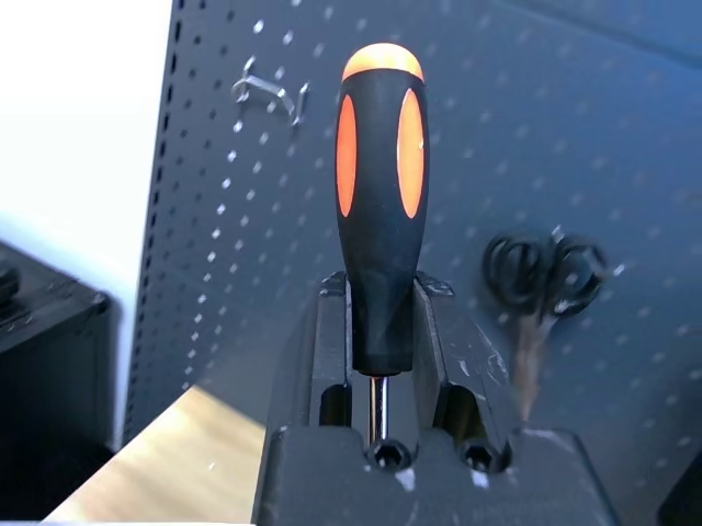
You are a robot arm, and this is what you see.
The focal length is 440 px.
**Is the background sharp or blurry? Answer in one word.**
Blurry

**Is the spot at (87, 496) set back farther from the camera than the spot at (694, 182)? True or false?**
True.

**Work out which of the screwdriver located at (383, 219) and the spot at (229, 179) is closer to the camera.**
The screwdriver located at (383, 219).

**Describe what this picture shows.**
A dark gripper holds a black and orange screwdriver upright in front of a pegboard, with a pair of scissors and a metal hook behind it and a light wooden surface below.

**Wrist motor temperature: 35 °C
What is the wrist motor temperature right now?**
The wrist motor temperature is 35 °C.

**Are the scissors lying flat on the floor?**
No, they're hanging on a pegboard.

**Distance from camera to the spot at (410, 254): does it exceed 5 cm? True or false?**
True.

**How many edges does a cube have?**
A cube has 12 edges.

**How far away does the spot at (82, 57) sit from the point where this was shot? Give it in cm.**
46.9 cm.

